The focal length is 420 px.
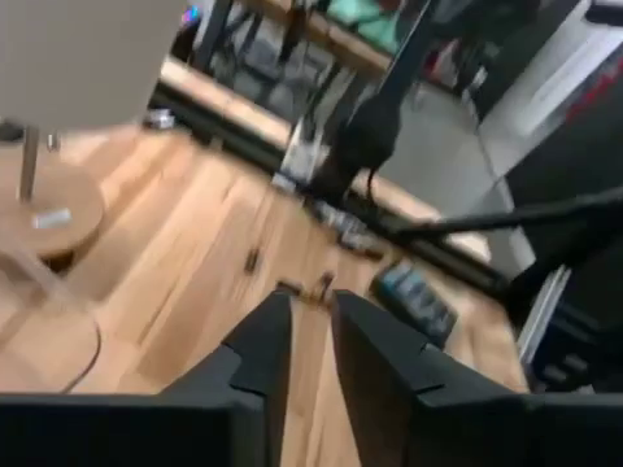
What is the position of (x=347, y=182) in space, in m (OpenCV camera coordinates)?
(0.053, -0.078, 0.647)

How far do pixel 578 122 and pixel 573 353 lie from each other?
3.065 metres

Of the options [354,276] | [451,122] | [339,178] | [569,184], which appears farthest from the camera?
[451,122]

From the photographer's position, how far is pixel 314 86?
2.812m

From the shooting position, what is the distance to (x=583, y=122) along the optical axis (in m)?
3.171

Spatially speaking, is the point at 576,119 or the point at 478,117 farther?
the point at 478,117

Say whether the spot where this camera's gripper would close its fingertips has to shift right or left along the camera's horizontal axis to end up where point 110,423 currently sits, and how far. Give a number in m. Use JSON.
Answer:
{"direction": "left", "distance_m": 0.018}

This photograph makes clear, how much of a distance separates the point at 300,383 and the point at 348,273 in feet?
0.643

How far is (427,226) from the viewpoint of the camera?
664mm

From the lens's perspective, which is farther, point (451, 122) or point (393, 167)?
point (451, 122)

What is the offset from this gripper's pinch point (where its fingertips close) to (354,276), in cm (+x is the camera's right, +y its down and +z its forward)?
(5.7, 3.9, 47.0)

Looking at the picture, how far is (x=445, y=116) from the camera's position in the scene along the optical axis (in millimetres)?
4506

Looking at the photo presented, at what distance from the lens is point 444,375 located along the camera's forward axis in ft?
0.215

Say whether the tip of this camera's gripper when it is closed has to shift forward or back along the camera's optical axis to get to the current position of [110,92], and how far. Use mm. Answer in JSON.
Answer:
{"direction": "forward", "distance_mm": 133}

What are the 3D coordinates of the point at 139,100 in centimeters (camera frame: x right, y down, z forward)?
(-11.5, -8.9, 27.1)

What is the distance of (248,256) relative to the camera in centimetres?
50.4

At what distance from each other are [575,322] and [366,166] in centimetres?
47.9

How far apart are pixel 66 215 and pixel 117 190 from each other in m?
0.107

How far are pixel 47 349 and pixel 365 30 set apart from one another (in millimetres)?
1649

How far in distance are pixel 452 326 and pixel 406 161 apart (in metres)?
2.800

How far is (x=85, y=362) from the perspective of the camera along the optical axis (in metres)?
0.325

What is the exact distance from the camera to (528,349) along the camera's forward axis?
649 millimetres

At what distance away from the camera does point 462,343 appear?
59.9cm

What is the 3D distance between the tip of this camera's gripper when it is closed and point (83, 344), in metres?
0.303

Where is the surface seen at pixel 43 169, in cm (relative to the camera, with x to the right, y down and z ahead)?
(-26.1, -6.3, 38.8)

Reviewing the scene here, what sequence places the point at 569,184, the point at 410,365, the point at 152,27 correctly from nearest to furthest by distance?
the point at 410,365
the point at 152,27
the point at 569,184

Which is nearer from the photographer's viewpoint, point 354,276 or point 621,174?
point 354,276
